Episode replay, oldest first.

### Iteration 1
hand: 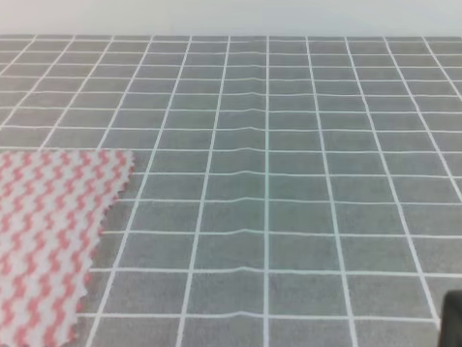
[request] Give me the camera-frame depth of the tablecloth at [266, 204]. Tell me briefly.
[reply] 34.5 cm.

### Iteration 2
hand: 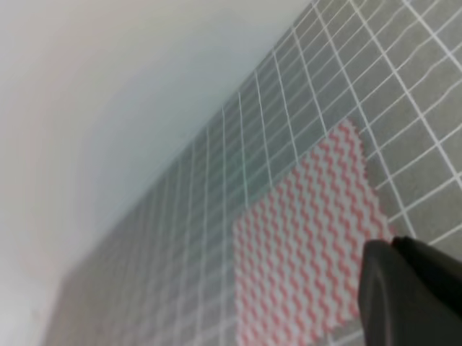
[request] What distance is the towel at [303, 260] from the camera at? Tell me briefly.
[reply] Maybe 35.0 cm.
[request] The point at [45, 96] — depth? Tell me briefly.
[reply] The point at [45, 96] sits about 60.3 cm away.
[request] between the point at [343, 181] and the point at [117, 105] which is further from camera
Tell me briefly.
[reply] The point at [117, 105], I'd say.
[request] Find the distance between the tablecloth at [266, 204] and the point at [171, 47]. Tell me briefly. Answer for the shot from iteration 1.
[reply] It comes to 28.2 cm.
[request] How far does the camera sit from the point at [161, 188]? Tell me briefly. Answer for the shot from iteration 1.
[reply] Roughly 36.2 cm.

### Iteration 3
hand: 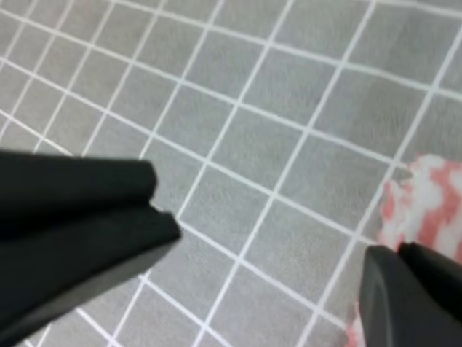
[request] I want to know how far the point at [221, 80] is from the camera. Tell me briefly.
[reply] Somewhere near 25.8 cm.

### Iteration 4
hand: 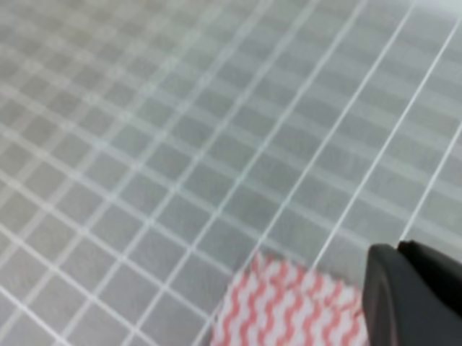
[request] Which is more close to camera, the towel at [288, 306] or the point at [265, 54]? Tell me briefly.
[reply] It's the towel at [288, 306].
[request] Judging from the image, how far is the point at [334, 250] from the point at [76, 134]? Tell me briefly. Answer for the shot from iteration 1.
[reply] approx 21.3 cm
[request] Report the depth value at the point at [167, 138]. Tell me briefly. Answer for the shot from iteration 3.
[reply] Maybe 26.7 cm.
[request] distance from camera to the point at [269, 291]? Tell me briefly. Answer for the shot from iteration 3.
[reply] 21.2 cm, roughly.
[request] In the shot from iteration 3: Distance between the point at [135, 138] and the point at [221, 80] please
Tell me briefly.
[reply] They're about 6.6 cm apart.
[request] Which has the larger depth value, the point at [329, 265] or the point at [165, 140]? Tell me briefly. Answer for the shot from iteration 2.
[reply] My answer is the point at [165, 140].
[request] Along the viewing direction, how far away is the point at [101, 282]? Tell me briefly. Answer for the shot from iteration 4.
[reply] 36.4 cm from the camera.
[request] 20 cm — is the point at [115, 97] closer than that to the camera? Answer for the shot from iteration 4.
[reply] No
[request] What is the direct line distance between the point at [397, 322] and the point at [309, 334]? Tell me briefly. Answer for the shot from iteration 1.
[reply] About 4.1 cm apart.
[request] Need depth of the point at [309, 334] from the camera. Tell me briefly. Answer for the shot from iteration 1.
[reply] About 25.5 cm.
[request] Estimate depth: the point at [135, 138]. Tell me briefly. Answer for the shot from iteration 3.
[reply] Roughly 27.8 cm.
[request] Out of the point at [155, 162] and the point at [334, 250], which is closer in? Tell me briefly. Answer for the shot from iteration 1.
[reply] I'd say the point at [334, 250].
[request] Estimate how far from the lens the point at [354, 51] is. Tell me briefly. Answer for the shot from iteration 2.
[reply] The point at [354, 51] sits about 40.9 cm away.
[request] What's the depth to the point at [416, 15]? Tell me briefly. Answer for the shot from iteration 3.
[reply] The camera is 21.4 cm from the point at [416, 15].
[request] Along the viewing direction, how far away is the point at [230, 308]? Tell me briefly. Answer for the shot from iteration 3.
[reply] 21.9 cm, roughly.
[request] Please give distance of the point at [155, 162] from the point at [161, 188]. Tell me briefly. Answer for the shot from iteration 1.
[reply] Around 3.3 cm.
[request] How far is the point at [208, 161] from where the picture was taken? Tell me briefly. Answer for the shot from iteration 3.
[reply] Looks like 24.9 cm.
